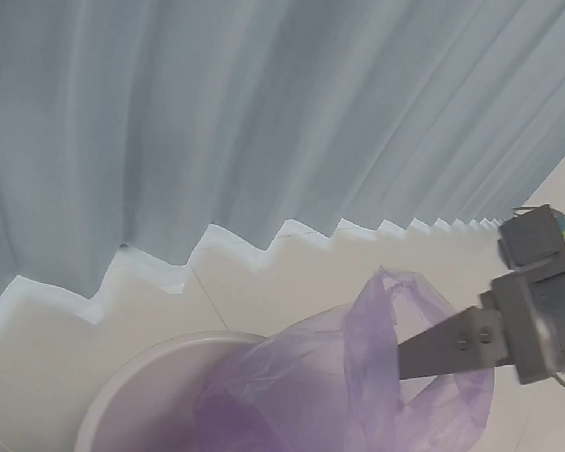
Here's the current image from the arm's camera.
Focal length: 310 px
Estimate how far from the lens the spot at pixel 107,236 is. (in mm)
486 millimeters
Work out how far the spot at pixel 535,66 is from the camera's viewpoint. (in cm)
71.3 centimeters
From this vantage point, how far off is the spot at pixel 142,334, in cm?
47.3 centimeters
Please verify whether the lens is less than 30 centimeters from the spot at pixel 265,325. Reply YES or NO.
NO
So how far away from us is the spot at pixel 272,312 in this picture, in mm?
588 millimeters
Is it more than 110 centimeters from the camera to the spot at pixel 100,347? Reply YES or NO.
NO
